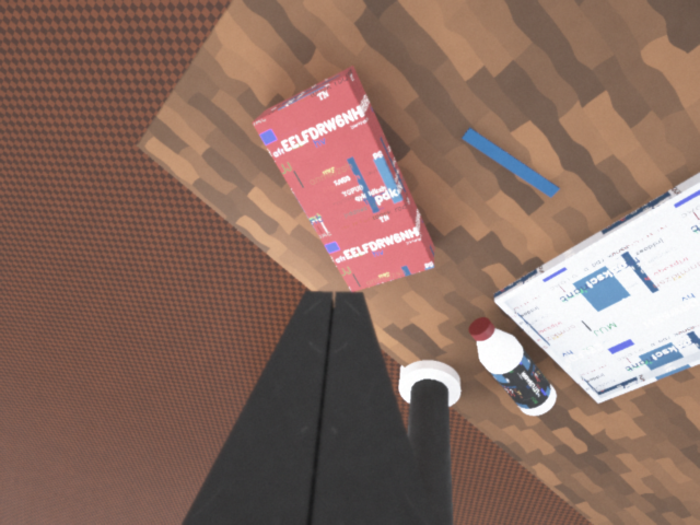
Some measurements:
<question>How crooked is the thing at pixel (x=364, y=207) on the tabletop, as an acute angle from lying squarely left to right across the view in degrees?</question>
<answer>About 63 deg.</answer>
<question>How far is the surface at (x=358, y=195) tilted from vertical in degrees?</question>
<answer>About 90 deg.</answer>
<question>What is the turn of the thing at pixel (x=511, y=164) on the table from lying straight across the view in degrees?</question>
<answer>About 30 deg.</answer>
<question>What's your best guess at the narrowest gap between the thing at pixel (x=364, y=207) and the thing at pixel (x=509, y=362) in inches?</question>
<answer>About 5 inches.</answer>
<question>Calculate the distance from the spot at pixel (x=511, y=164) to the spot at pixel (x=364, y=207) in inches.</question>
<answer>About 6 inches.</answer>
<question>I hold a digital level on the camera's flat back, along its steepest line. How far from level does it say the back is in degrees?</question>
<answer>About 36 deg.</answer>
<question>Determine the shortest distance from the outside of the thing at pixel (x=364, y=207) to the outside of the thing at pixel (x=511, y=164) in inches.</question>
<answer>About 3 inches.</answer>
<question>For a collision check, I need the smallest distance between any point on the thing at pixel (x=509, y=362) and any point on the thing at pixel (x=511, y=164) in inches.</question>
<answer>About 7 inches.</answer>
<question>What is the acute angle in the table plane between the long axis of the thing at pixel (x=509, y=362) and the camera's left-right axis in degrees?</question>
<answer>About 51 deg.</answer>
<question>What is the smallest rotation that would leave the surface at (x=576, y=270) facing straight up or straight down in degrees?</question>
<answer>About 0 deg.</answer>
